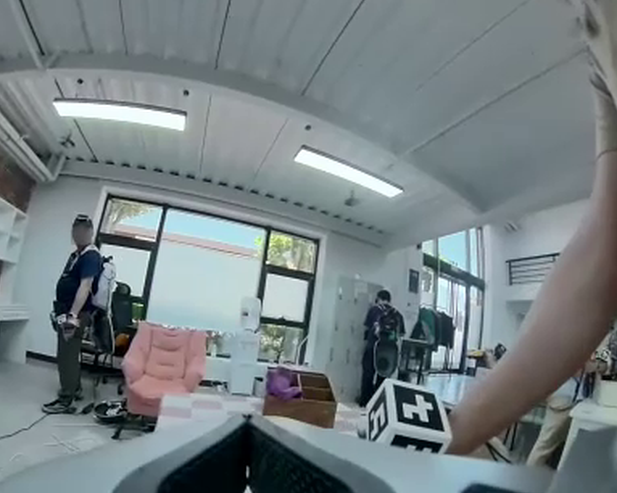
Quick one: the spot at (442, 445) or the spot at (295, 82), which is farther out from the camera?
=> The spot at (295, 82)
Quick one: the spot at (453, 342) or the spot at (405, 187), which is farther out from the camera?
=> The spot at (453, 342)
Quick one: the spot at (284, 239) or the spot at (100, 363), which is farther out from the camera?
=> The spot at (284, 239)
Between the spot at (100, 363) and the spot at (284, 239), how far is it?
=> 3.42 metres
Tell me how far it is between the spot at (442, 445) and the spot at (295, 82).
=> 2.31 metres
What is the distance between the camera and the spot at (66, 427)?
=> 0.85 metres
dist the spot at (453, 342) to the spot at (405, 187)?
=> 3.71 metres
